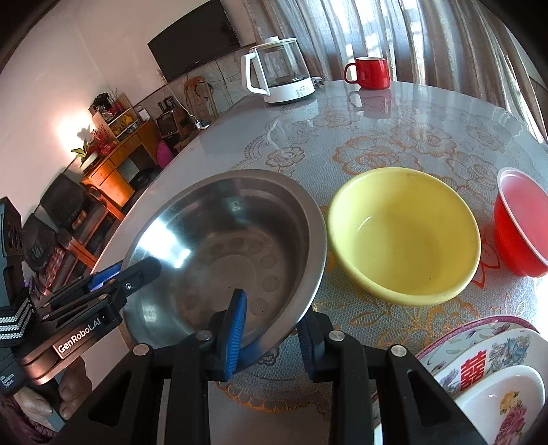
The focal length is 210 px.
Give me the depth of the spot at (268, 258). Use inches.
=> It's about 6.2 in away.
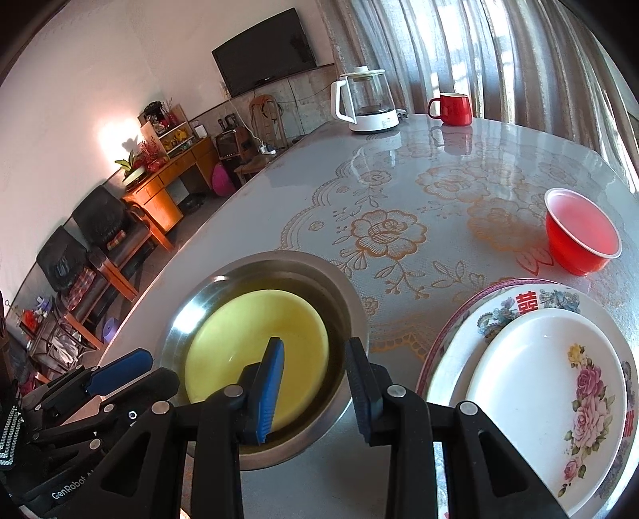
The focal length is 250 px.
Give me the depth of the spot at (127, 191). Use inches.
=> It's about 79.2 in away.
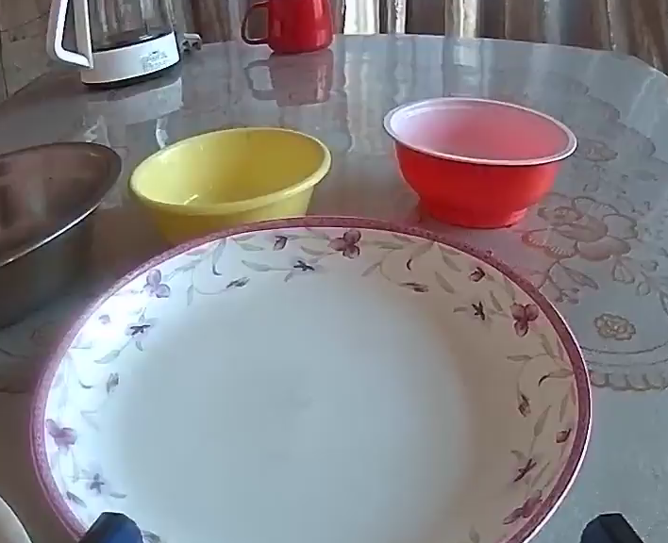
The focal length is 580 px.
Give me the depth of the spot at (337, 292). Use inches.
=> It's about 11.0 in away.
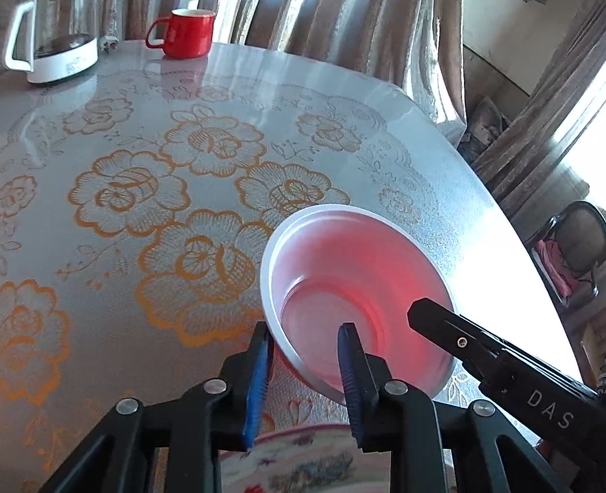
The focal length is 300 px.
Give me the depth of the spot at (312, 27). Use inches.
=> It's about 51.1 in away.
